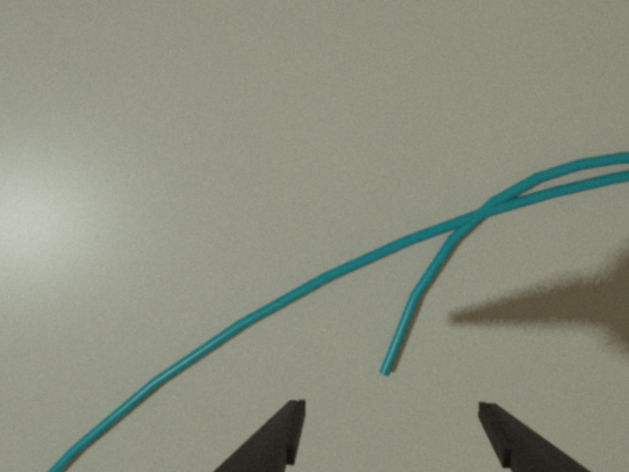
What is the distance between the surface at (620, 280) and the surface at (498, 118), measured point to point?

89 mm

What is the distance between the surface at (236, 171) and the surface at (29, 55), measured point to point?

99 mm

What is the distance between the surface at (617, 267) and the surface at (530, 410), measured point to point?

74 mm

What's the depth to the surface at (530, 410)?

222 mm

In this photo, does the surface at (29, 55) lie less than 400 mm from the point the shot was taken from? Write 1 for yes and 0 for no.

1

